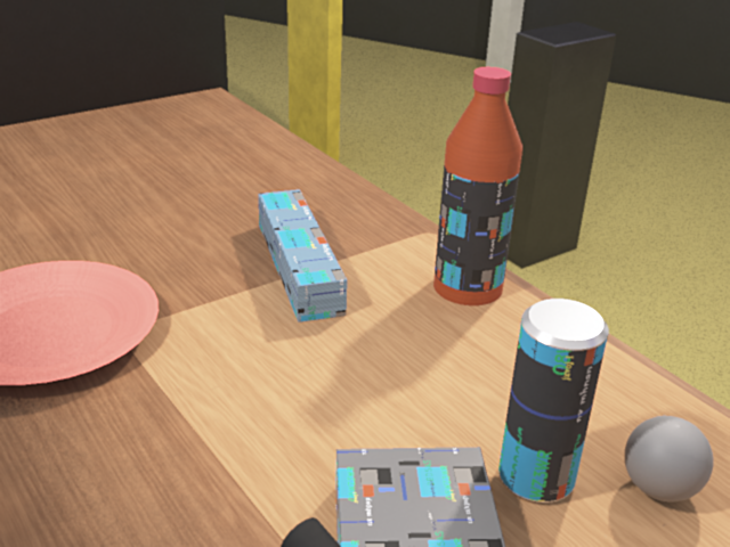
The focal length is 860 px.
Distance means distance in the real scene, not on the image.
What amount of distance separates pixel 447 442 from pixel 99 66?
2.565ft

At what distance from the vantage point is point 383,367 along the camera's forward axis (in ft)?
2.309

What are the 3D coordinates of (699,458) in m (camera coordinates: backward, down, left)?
(-0.556, 0.119, -0.216)

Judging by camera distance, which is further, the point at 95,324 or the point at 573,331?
the point at 95,324

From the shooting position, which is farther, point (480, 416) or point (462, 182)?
point (462, 182)

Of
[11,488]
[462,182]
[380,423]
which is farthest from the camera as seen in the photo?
[462,182]

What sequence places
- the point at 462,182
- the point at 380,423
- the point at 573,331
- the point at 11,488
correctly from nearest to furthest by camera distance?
1. the point at 573,331
2. the point at 11,488
3. the point at 380,423
4. the point at 462,182

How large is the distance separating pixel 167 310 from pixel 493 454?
319 mm

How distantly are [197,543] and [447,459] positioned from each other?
0.167 metres

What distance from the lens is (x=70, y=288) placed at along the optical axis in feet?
2.542

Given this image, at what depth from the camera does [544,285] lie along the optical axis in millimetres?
2424

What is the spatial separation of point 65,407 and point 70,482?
0.268 feet

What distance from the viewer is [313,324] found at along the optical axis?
754 millimetres

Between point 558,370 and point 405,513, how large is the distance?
0.413ft

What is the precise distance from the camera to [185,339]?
28.66 inches

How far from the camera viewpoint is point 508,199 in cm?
74.2

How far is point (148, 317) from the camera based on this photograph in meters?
0.724

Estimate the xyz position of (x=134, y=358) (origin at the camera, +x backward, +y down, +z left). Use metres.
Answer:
(-0.703, 0.069, 0.188)

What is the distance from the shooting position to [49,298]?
2.517 feet

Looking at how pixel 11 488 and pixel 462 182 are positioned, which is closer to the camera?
pixel 11 488

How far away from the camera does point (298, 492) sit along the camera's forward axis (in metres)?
0.581

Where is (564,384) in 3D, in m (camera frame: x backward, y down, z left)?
(-0.525, 0.068, -0.121)

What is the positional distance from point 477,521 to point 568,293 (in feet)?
6.373
